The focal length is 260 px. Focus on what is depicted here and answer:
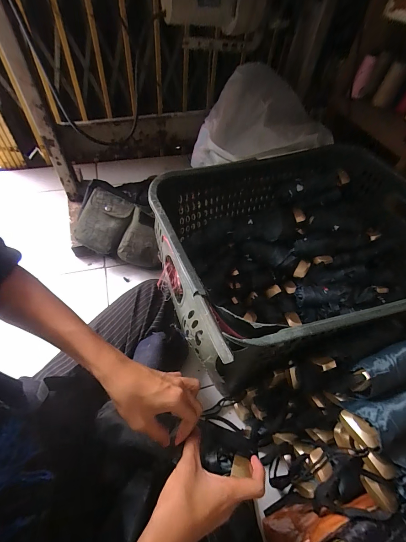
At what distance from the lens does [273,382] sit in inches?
17.93

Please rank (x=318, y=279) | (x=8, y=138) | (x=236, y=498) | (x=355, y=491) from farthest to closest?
(x=8, y=138)
(x=318, y=279)
(x=355, y=491)
(x=236, y=498)

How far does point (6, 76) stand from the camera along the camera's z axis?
2.487 feet

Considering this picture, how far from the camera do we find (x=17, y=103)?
32.63 inches

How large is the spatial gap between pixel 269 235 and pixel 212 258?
0.148 meters

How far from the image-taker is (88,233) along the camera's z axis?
0.717 meters

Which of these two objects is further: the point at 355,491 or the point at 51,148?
the point at 51,148

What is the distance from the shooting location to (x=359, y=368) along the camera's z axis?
1.182 feet

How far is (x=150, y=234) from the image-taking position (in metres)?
0.710

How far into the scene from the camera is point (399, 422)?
0.333 m

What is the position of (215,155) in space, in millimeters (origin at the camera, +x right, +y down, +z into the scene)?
(35, -319, 724)

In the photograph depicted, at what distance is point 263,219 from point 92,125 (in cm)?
57.4

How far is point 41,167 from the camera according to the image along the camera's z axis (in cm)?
100.7

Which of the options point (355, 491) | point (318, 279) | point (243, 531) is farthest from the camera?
point (318, 279)

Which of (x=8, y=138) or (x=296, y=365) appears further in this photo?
(x=8, y=138)

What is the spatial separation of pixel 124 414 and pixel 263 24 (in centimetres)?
97.6

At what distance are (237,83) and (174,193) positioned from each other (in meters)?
0.451

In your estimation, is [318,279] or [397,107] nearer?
[318,279]

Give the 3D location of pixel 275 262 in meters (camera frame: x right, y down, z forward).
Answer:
(0.172, -0.021, 0.624)

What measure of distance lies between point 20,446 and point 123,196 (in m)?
0.625

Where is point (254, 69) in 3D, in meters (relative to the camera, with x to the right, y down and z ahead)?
(0.145, -0.563, 0.732)

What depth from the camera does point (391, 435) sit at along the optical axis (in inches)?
12.66

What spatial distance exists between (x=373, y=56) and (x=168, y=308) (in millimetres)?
833
